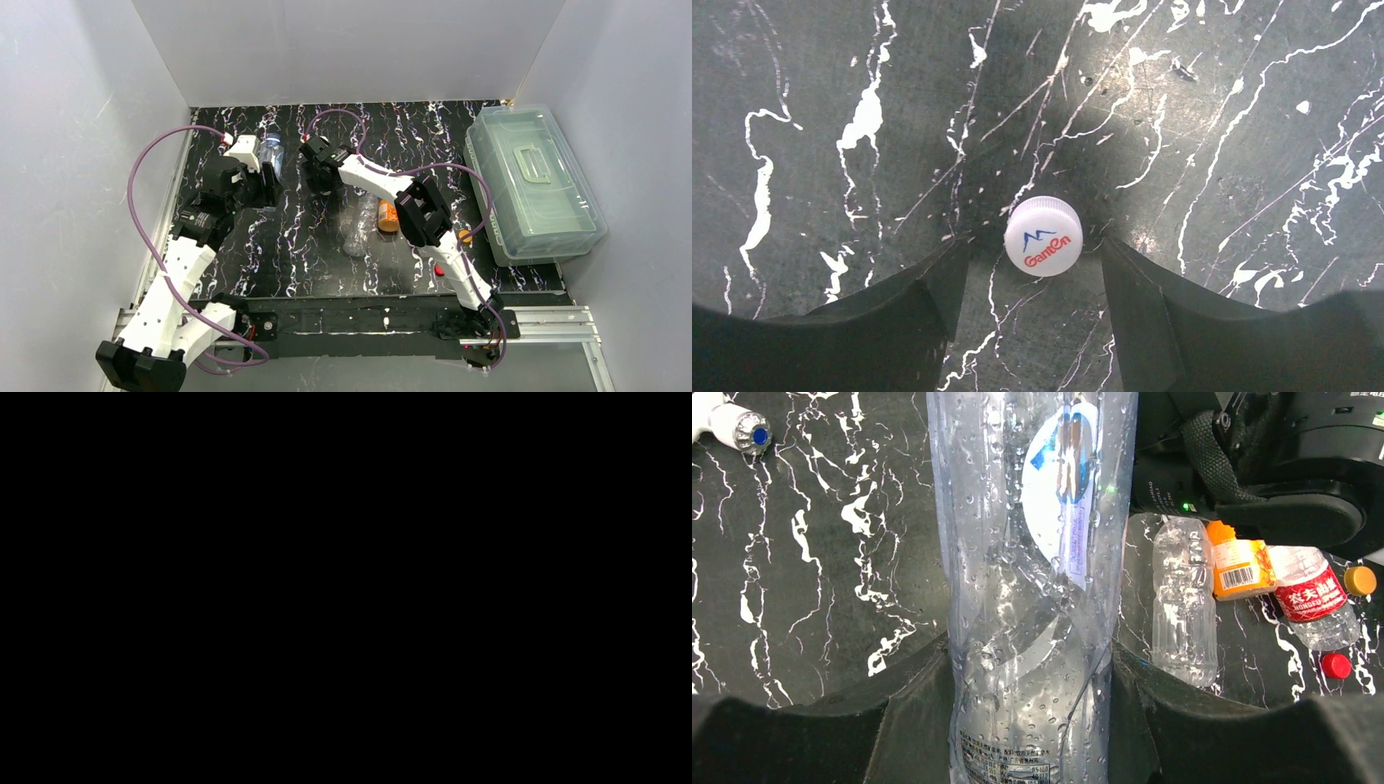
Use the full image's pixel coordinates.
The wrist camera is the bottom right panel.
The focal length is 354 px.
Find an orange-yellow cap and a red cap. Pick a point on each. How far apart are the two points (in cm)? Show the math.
Orange-yellow cap: at (1360, 580), depth ≈ 46.9 cm
Red cap: at (1335, 665), depth ≈ 43.9 cm
Gap across the image ≈ 12.3 cm
Depth gap = 46.9 − 43.9 = 3.0 cm
Straight-line distance = √(gap across the image² + depth gap²) = √(12.3² + 3.0²) = 12.7 cm
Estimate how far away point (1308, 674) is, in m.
0.443
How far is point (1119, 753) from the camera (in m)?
0.095
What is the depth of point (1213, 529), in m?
0.401
